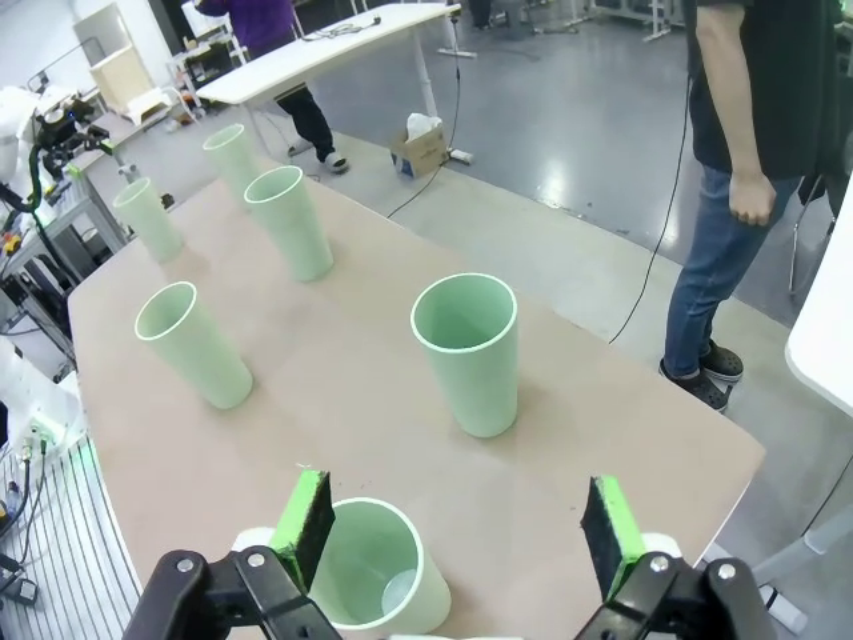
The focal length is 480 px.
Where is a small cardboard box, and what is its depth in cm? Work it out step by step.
Pixel: (419, 156)
Edges: (391, 156), (447, 149)
Size in the image = √((447 - 391)² + (156 - 149)²) = 56 px
Physical size ≈ 30.0 cm
Depth = focal length · physical size / size in the image = 480 · 30.0 / 56 = 257.1 cm
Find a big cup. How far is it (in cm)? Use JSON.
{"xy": [380, 586], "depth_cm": 39.8}
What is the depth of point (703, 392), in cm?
132.6
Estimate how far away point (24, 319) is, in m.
1.862
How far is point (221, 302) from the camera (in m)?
0.747
